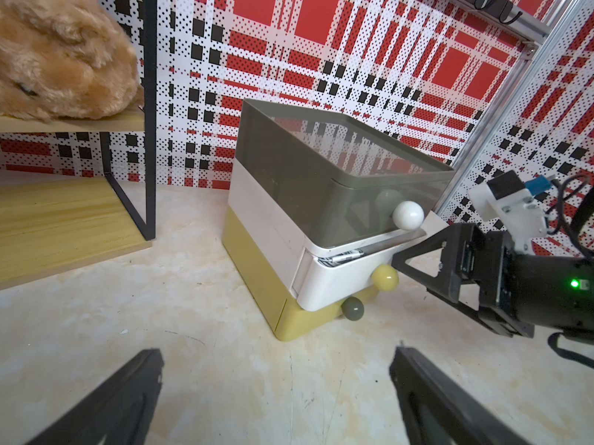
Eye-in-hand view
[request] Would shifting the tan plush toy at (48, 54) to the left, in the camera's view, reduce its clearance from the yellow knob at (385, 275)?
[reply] no
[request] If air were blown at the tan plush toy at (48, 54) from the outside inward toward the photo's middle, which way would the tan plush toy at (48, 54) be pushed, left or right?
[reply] right
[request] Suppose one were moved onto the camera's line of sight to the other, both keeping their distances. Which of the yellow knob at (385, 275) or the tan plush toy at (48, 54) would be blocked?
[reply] the yellow knob
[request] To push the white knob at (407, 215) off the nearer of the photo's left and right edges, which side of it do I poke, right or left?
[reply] left
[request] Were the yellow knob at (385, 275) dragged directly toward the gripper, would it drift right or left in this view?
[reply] left
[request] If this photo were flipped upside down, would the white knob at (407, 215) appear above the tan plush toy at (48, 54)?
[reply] yes
